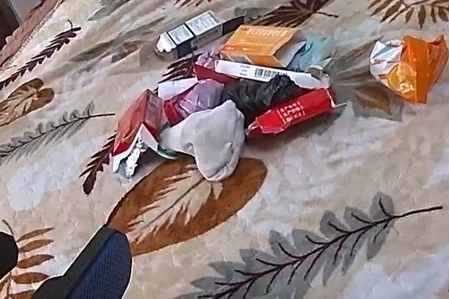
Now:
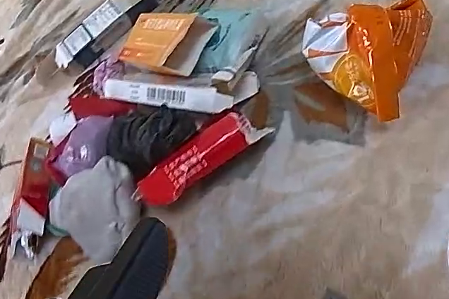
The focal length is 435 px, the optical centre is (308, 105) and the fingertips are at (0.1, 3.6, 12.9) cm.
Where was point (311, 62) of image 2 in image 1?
[373, 68]
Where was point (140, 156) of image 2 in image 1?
[258, 103]
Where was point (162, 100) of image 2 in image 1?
[268, 76]
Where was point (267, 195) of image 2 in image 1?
[337, 143]
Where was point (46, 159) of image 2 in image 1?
[168, 101]
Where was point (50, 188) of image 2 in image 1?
[161, 124]
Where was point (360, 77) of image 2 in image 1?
[406, 78]
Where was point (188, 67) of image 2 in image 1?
[285, 61]
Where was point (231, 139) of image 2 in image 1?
[322, 102]
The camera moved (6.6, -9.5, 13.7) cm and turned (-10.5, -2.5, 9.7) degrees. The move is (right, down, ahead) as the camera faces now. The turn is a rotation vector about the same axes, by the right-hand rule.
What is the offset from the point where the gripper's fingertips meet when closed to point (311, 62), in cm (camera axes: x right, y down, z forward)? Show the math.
In image 1: (373, 68)
Lens distortion: small
Without the rotation = (373, 68) rotated by (10.5, 2.5, -9.7) degrees = (381, -27)
Disparity in y = -27 - 62 = -89 px
Pixels from centre = -27 - 105 = -132 px
Depth = (focal length * move down - pixels from centre * move ahead) / disparity = (435 * (-9.5) - (-132) * 13.7) / (-89) = (-4132.5 - (-1808.4)) / (-89) = -2324.1 / (-89) = 26.1 cm
Right of the camera = (x - centre x) * depth / focal length = (311 - 308) * 26.1 / 435 = 0.2 cm
Down from the camera = (y - centre y) * depth / focal length = (62 - 105) * 26.1 / 435 = -2.6 cm
From the fingertips = (right, down, depth) - fingertips = (0.2, -2.6, 26.1) - (0.1, 3.6, 12.9) = (0.1, -6.2, 13.2) cm
Is that point where the fingertips would close? no
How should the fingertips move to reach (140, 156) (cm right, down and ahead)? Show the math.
In image 1: (258, 103)
Lens distortion: too large to triangulate
Estimated depth: about 24.2 cm
Right of the camera: about -10.0 cm
Down from the camera: about 3.0 cm
From the fingertips = (right, down, depth) - fingertips = (-10.0, 3.0, 24.2) - (0.1, 3.6, 12.9) = (-10.1, -0.6, 11.3) cm
Is that point where the fingertips would close? no
